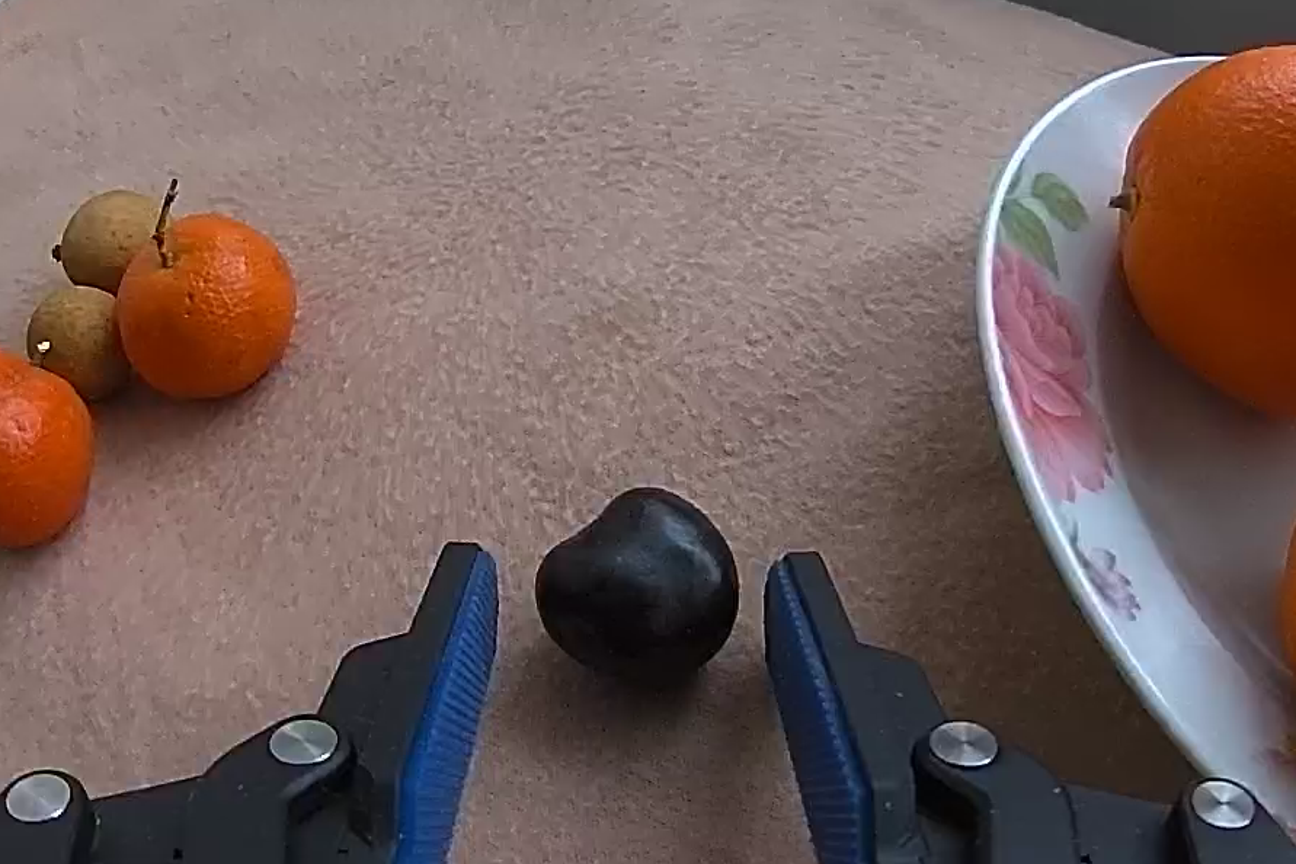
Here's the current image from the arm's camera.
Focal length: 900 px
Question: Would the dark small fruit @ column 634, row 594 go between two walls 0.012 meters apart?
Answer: No.

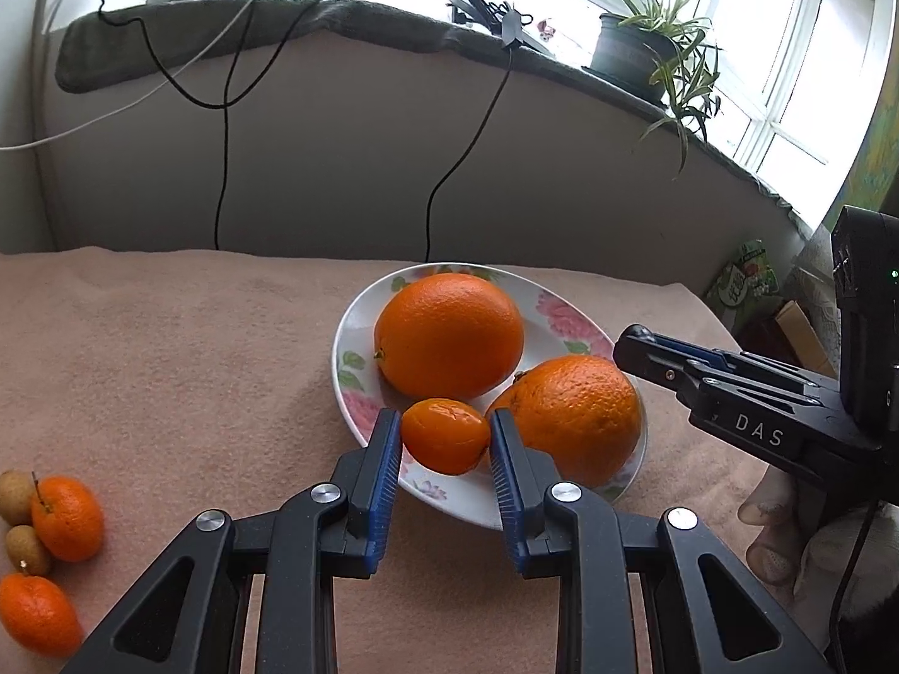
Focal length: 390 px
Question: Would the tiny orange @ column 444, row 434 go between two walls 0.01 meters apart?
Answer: No.

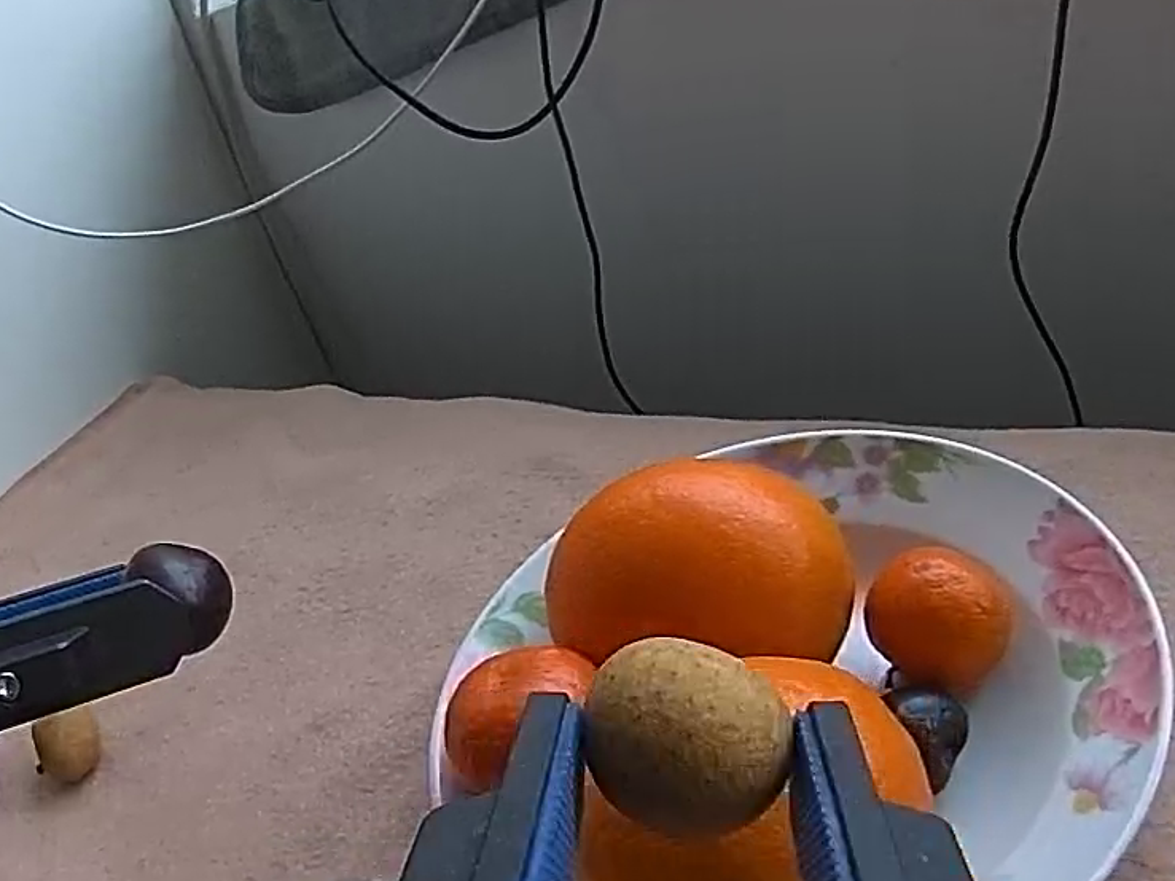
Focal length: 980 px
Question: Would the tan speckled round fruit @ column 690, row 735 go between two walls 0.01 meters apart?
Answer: No.

